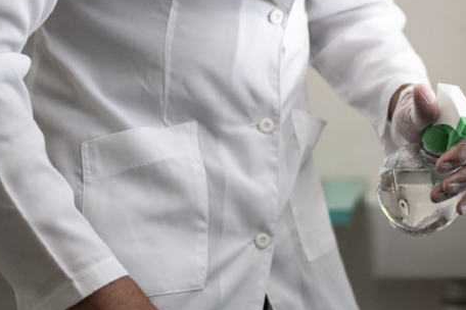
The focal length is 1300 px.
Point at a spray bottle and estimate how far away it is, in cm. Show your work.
Location: (422, 170)
Edges: (401, 228), (459, 89)
Apparent span = √((459 − 401)² + (228 − 89)²) = 151 px
Real span ≈ 16.9 cm
Distance from the camera = focal length × real span ÷ apparent span = 1300 × 16.9 ÷ 151 = 145.5 cm
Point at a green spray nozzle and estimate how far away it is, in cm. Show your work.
Location: (450, 120)
Edges: (438, 154), (459, 88)
Apparent span = √((459 − 438)² + (154 − 88)²) = 69 px
Real span ≈ 7.4 cm
Distance from the camera = focal length × real span ÷ apparent span = 1300 × 7.4 ÷ 69 = 139.4 cm
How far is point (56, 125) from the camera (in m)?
1.44
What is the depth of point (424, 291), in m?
2.69
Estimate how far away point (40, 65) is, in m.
1.47
